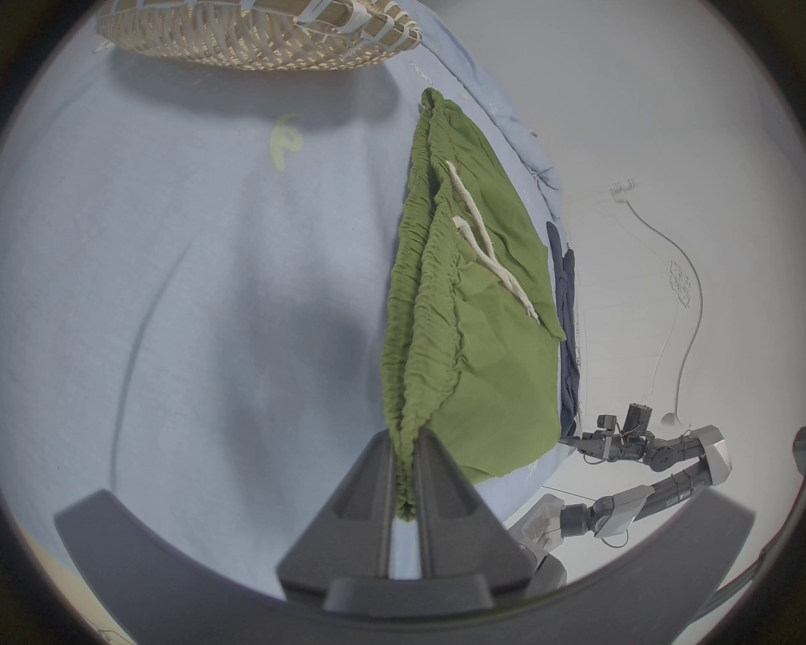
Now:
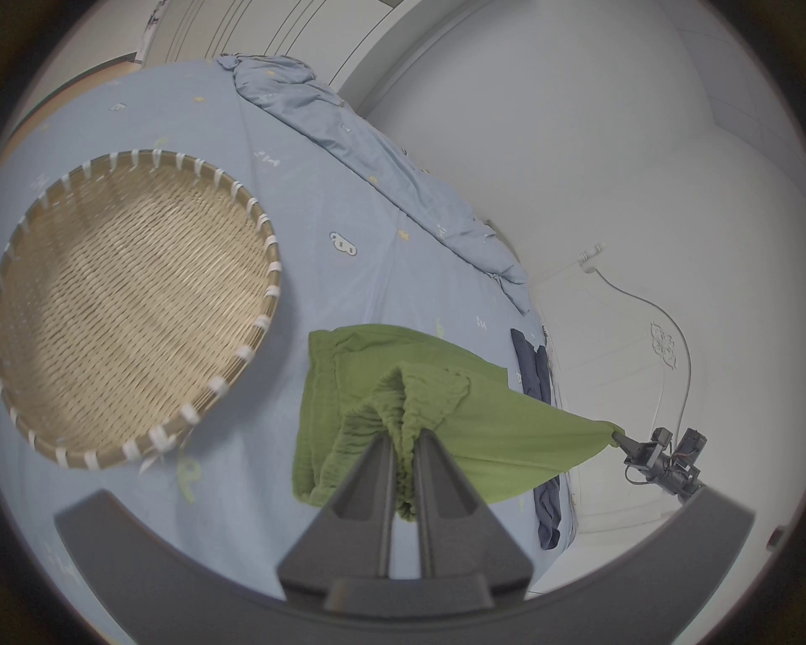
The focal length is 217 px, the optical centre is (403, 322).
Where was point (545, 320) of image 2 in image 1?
[570, 238]
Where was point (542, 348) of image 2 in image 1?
[570, 252]
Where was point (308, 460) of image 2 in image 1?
[424, 182]
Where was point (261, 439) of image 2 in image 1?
[375, 150]
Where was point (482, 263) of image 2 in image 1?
[525, 154]
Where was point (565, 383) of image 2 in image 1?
[583, 298]
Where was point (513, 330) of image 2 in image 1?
[548, 223]
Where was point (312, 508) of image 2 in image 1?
[420, 244]
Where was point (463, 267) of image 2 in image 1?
[510, 149]
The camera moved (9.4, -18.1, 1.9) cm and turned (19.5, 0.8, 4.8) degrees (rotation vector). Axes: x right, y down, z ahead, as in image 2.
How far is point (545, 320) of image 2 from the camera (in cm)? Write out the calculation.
In image 1: (570, 238)
Lens distortion: too large to triangulate
Depth by eye ≈ 112.2 cm
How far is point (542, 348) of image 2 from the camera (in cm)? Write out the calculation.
In image 1: (570, 252)
Lens distortion: too large to triangulate
Depth by eye ≈ 76.3 cm
